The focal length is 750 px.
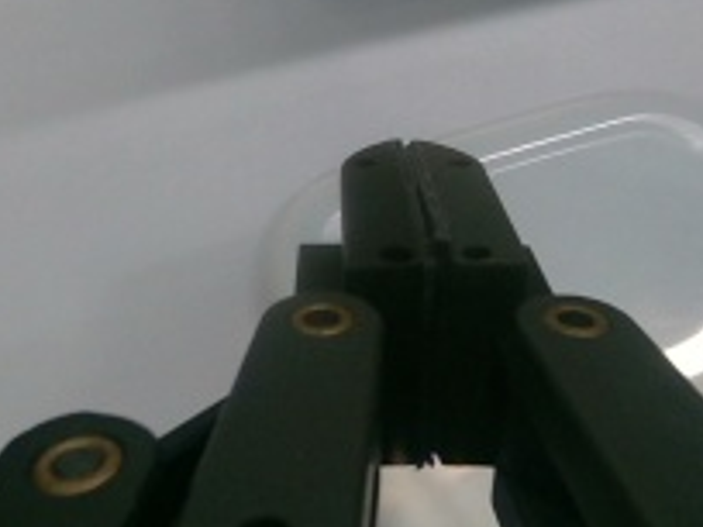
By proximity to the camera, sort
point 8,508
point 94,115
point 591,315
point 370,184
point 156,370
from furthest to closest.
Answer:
point 94,115 → point 156,370 → point 370,184 → point 591,315 → point 8,508

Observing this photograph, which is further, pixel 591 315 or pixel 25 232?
pixel 25 232

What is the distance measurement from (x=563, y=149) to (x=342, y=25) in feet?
0.336

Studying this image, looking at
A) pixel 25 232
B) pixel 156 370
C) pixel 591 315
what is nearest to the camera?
pixel 591 315

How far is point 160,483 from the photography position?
65 mm

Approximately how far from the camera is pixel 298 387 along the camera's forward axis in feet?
0.230

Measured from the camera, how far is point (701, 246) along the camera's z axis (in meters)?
0.237

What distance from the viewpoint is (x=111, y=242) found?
0.229 metres

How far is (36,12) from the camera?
295 mm

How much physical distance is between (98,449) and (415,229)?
0.156ft

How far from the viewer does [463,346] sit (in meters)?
0.089

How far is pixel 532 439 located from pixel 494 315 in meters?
0.016

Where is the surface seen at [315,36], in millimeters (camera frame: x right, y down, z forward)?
(-14, -90, 292)

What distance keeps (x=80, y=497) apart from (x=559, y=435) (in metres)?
0.041

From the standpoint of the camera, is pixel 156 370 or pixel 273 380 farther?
pixel 156 370

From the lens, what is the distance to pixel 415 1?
12.17 inches

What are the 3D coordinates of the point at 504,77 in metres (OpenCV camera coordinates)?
(0.059, -0.071, 0.283)

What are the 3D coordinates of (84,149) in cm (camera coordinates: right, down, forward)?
(-9.0, -3.9, 25.1)

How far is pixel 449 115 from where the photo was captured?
26.8cm

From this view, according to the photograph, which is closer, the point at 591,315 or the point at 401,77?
the point at 591,315

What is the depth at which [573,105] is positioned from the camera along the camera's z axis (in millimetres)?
274

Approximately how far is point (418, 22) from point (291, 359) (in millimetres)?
253

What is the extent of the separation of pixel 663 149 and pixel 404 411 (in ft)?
0.687
